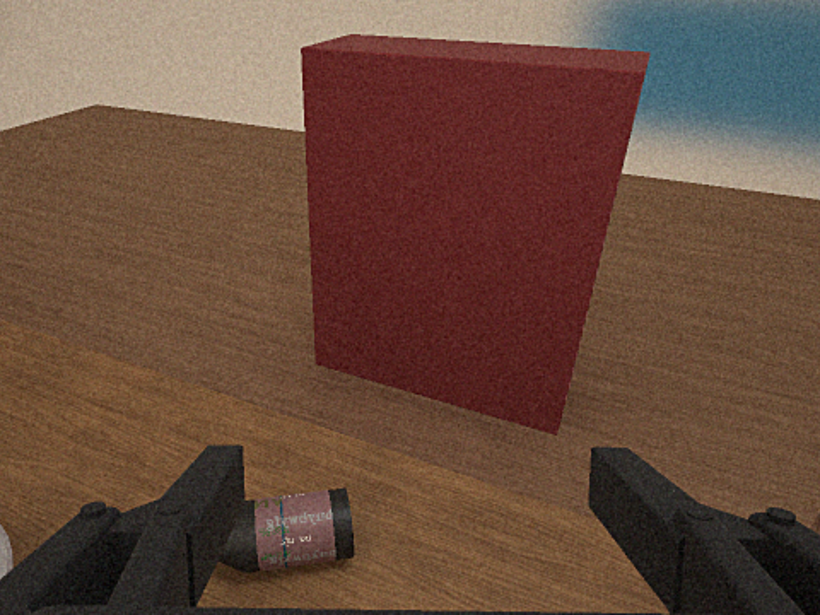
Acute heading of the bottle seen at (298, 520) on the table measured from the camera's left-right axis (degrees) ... 14
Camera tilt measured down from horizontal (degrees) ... 31
